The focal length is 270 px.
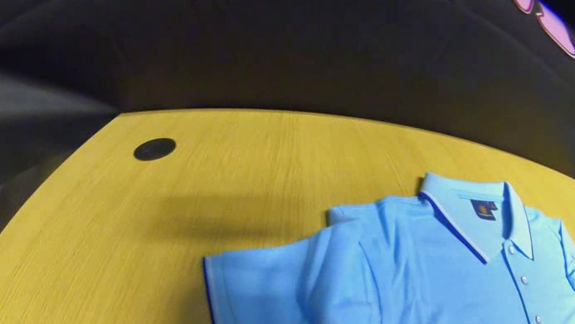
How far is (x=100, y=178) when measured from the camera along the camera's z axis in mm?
231

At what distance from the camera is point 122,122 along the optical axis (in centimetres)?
34.6

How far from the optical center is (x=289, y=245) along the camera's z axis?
175 mm

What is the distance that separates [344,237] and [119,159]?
0.834 feet

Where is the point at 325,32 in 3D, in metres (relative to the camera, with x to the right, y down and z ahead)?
(0.049, -0.175, 0.277)

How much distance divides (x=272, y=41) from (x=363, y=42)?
0.105 meters

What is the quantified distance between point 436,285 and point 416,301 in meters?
0.026

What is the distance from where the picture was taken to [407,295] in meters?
0.139

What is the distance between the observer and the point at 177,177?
235mm

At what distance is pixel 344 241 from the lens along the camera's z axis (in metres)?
0.178

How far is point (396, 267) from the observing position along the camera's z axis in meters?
0.159

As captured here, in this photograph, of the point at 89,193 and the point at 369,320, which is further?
the point at 89,193

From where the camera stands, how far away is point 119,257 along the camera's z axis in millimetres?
152

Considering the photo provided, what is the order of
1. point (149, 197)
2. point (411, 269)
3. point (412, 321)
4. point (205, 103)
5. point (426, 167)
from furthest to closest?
point (205, 103) → point (426, 167) → point (149, 197) → point (411, 269) → point (412, 321)

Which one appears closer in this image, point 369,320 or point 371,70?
point 369,320

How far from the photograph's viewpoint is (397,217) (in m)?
0.205

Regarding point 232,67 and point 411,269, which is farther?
point 232,67

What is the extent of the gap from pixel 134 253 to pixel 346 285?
150mm

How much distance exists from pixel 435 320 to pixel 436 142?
11.31 inches

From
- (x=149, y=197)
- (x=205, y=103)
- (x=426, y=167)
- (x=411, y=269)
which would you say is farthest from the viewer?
(x=205, y=103)

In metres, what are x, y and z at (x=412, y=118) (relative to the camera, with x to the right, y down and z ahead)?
(0.190, -0.085, 0.371)

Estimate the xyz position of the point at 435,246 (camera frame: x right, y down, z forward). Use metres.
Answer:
(0.121, 0.067, 0.179)

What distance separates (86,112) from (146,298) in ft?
1.219
